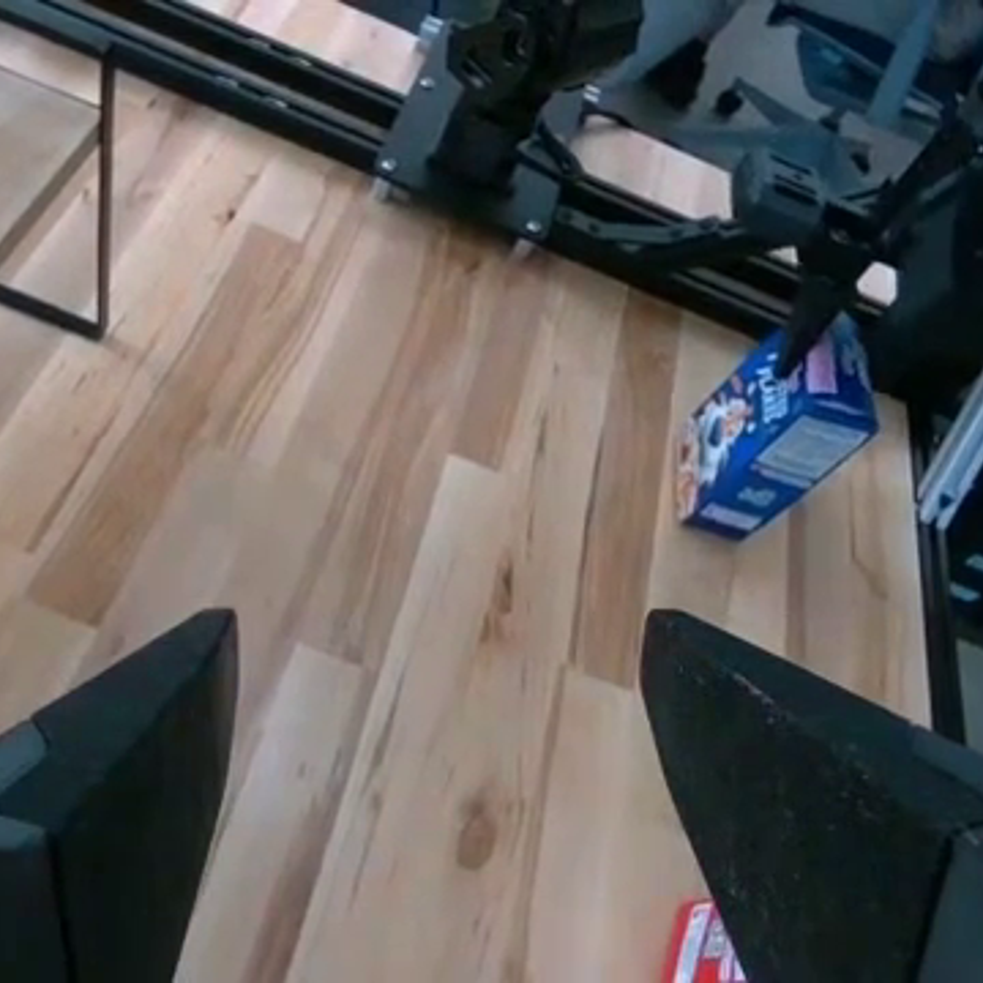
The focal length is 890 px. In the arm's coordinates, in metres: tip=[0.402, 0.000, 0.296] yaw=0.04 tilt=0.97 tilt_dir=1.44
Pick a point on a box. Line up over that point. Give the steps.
Box: pixel (776, 435)
Where the gripper would land: (214, 960)
Offset right in the image ≈ 0.255 m
Offset up in the image ≈ 0.239 m
Image right, in the arm's axes = (cos(yaw), sin(yaw)) = (cos(0.04), sin(0.04)) = (0.999, 0.040)
Image up, in the arm's axes = (-sin(yaw), cos(yaw)) = (-0.040, 0.999)
Move = offset right × image right + offset up × image up = 0.255 × (0.999, 0.040) + 0.239 × (-0.040, 0.999) = (0.245, 0.249) m
Target = tip + move = (0.402, 0.000) + (0.245, 0.249) = (0.647, 0.249) m
Distance to move = √(0.245² + 0.249²) = 0.349 m
Already lined up (within 0.02 m)? 0.349 ≥ 0.02, so no
